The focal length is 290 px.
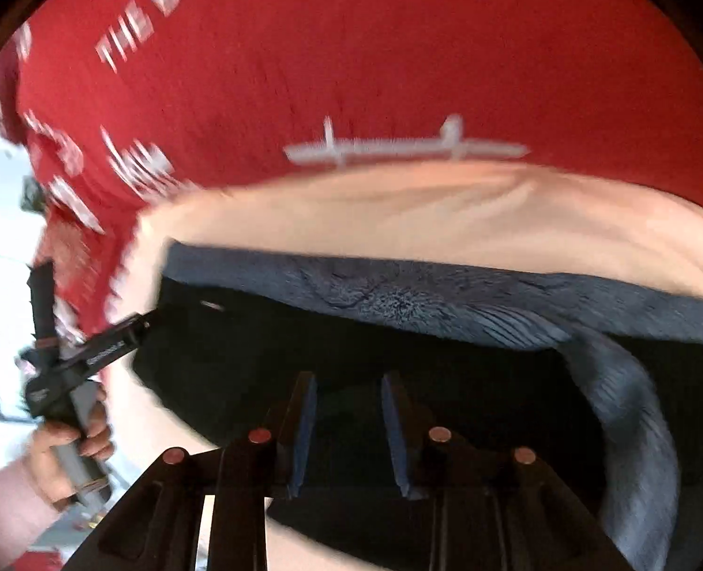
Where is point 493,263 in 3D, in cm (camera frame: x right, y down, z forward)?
(8.8, -1.5, 16.3)

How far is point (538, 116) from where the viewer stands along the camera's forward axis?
0.311 ft

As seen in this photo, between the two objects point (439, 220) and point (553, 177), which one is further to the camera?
point (439, 220)

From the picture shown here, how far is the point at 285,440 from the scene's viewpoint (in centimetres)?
7.4

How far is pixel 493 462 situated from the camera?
63 millimetres

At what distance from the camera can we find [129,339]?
0.238 metres

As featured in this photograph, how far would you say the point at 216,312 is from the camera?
0.254m

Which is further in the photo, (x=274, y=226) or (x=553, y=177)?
(x=274, y=226)

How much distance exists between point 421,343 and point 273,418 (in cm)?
11.1

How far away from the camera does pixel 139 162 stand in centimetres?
25.9

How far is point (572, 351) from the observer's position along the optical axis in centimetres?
12.3

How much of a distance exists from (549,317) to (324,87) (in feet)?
0.582

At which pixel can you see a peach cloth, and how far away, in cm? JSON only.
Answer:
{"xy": [424, 208], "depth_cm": 19.9}

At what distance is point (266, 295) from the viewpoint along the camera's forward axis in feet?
0.778

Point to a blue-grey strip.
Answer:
(636,434)

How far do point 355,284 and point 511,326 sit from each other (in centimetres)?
10.9

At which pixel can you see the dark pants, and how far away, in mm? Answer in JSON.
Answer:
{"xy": [448, 363], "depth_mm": 159}

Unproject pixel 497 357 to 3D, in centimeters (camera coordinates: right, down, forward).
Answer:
(8.4, 4.0, 14.8)

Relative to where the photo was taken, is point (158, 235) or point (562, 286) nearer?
point (562, 286)

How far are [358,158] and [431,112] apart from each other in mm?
60
